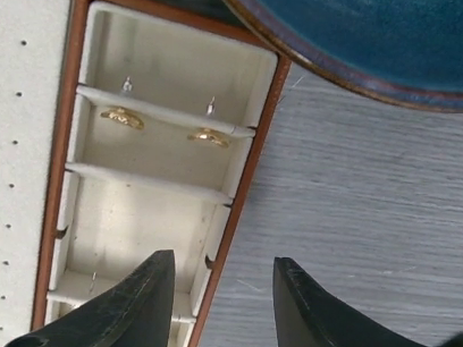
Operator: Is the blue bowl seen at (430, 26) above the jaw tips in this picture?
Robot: Yes.
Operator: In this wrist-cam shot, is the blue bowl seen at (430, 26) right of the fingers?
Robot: Yes.
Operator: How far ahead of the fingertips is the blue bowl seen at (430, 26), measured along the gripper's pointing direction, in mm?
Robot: It's 34 millimeters.
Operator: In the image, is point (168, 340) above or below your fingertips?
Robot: In the image, point (168, 340) is below the fingertips.
